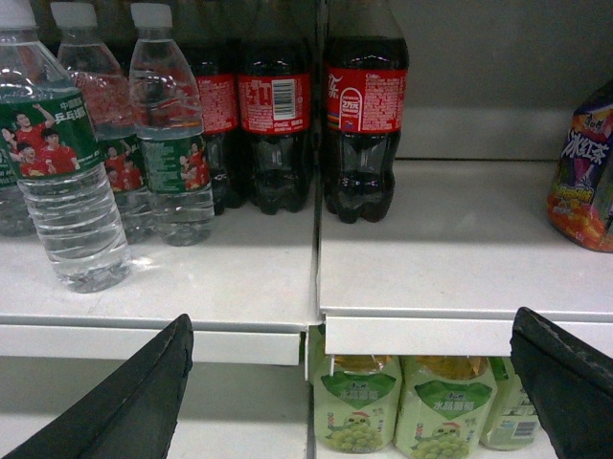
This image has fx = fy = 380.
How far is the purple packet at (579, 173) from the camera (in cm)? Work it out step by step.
True size: about 13.9 cm
Endpoints: (579, 106), (579, 245)
Apparent size = 245 - 106 = 139 px
Depth = focal length * true size / apparent size = 380 * 13.9 / 139 = 38.0 cm
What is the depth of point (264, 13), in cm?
42.6
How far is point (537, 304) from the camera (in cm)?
31.5
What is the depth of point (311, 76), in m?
0.41
